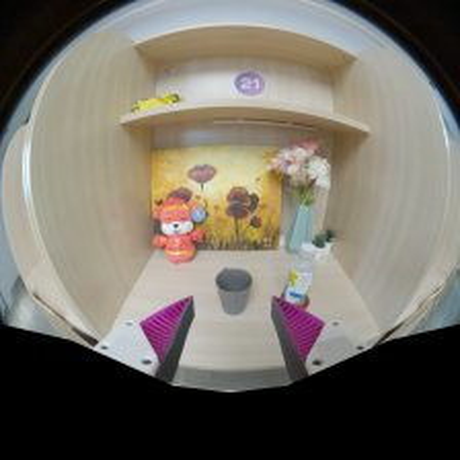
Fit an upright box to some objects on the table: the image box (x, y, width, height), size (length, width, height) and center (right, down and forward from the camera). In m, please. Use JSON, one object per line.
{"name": "gray cup", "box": [216, 269, 37, 45], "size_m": [0.088, 0.088, 0.108], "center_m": [0.005, 0.163, 0.436]}

